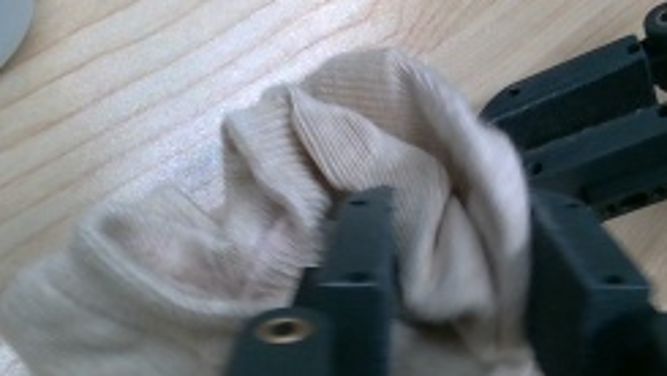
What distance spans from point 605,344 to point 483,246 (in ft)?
0.10

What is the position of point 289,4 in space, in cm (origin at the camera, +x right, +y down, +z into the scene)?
(-1.1, -4.9, 16.0)

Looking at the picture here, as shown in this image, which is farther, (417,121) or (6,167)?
(6,167)

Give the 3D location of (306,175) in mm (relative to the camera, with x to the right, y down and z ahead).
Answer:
(-4, -2, 101)

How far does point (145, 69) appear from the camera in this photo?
143 millimetres

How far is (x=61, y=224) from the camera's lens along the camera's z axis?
0.405 ft

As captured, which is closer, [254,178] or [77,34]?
[254,178]

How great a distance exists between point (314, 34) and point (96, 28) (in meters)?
0.05

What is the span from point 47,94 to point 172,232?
0.198 feet

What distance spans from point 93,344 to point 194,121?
2.55 inches

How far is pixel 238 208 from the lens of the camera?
99 millimetres

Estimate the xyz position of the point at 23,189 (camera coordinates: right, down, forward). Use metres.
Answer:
(-0.061, 0.000, 0.125)

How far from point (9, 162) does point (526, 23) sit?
0.14 meters

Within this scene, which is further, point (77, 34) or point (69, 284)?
point (77, 34)

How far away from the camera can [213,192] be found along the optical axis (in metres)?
0.13

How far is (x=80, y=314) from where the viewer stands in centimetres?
8.7

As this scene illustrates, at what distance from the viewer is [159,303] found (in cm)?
8.7

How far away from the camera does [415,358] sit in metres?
0.09

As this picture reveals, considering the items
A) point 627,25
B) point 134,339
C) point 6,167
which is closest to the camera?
point 134,339

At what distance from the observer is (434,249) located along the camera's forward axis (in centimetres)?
9.1

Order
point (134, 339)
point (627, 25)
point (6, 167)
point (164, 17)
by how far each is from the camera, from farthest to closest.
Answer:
point (627, 25) → point (164, 17) → point (6, 167) → point (134, 339)

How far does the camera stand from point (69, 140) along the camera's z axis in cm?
13.2

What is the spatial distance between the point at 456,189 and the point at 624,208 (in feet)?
0.16
